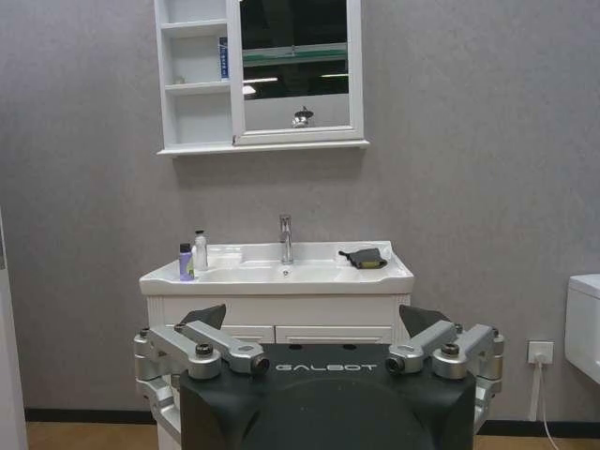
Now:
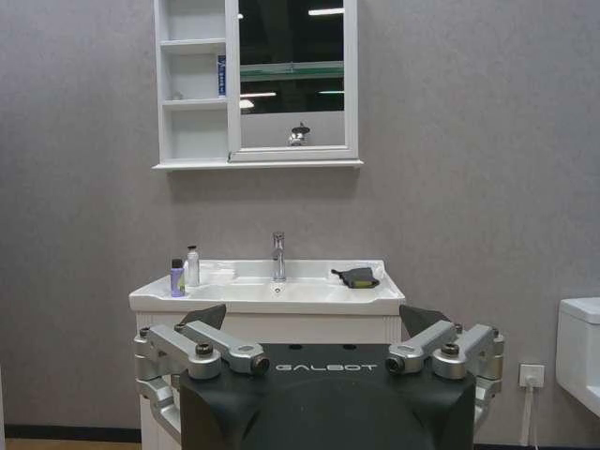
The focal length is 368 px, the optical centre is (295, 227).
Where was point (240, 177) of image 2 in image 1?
[245, 161]
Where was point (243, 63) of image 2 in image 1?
[245, 47]
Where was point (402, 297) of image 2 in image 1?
[410, 276]
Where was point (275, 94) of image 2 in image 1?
[277, 78]
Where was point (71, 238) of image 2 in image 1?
[79, 226]
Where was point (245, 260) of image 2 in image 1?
[252, 243]
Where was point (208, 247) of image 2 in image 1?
[216, 231]
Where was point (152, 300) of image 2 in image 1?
[162, 284]
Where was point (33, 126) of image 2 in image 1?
[36, 114]
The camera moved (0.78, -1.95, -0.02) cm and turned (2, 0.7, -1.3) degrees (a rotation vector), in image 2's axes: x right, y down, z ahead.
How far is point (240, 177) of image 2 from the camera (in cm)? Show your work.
In image 1: (245, 161)
Lens distortion: small
Corrected for the turn = (245, 161) rotated by (-2, -0.7, 1.3) degrees = (242, 173)
Disparity in y = 173 - 177 = -4 px, too small to triangulate
Depth by eye ≈ 148.7 cm
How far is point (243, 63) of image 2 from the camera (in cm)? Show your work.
In image 1: (245, 47)
Lens distortion: small
Corrected for the turn = (245, 47) rotated by (-2, -0.7, 1.3) degrees = (245, 61)
Disparity in x = 245 - 243 = 2 px, too small to triangulate
Depth by eye ≈ 136.1 cm
